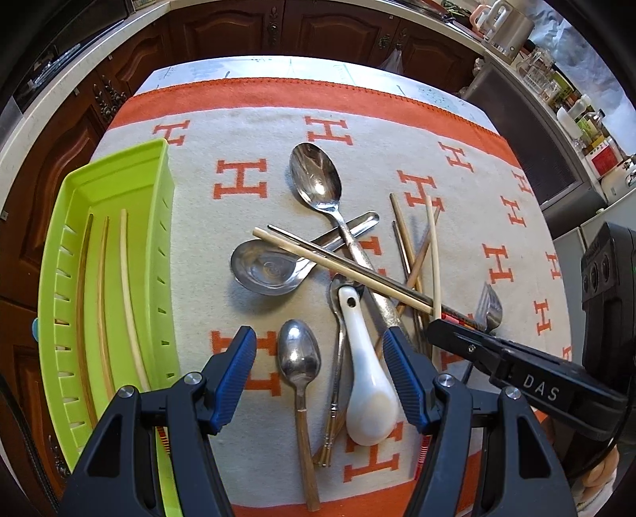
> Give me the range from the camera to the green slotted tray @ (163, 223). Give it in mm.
153 mm
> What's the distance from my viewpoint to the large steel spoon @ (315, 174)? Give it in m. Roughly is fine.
0.19 m
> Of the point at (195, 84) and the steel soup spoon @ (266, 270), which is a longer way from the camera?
The point at (195, 84)
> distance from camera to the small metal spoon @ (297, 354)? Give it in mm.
154 mm
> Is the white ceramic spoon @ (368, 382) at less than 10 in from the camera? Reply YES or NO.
YES
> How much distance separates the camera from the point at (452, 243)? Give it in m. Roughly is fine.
0.21 m
